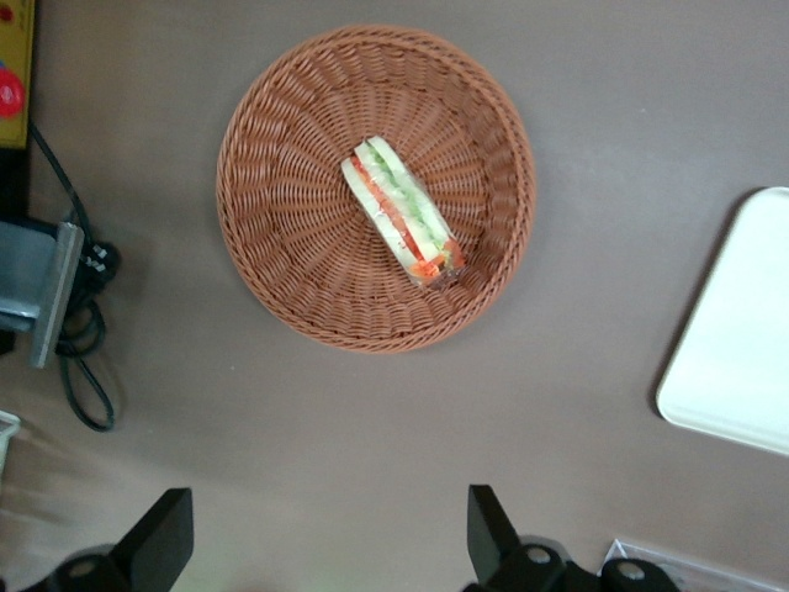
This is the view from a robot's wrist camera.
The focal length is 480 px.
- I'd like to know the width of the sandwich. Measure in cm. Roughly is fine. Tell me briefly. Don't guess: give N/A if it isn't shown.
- Something like 5 centimeters.
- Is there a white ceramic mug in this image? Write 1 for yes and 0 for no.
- 0
